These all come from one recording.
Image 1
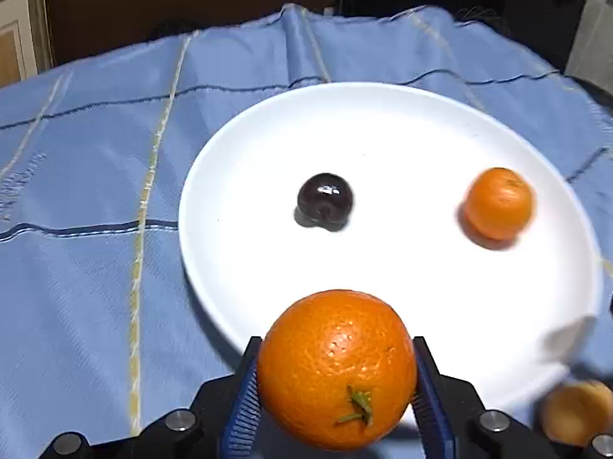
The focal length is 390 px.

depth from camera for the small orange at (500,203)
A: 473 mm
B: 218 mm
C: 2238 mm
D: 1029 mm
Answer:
B
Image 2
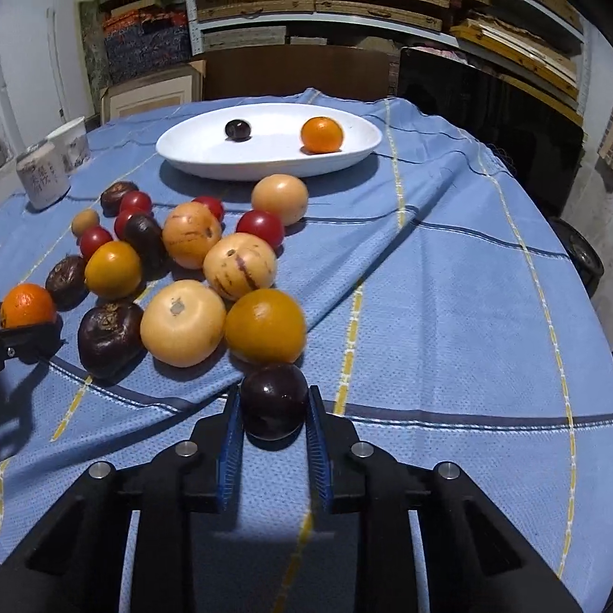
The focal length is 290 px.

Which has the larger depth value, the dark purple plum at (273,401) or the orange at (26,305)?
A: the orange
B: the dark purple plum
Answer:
A
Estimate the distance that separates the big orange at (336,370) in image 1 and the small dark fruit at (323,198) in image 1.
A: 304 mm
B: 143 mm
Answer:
B
